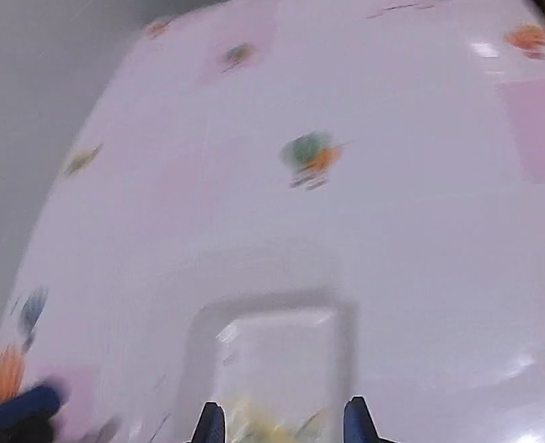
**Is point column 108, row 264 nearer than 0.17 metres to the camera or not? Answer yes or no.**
No.

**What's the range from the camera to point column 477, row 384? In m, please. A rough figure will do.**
Approximately 0.16 metres.

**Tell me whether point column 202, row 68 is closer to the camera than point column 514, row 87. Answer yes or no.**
No.

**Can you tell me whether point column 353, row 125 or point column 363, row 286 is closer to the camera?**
Point column 363, row 286.

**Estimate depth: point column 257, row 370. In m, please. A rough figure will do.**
Approximately 0.22 metres.

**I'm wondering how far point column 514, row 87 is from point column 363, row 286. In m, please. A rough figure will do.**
Approximately 0.19 metres.

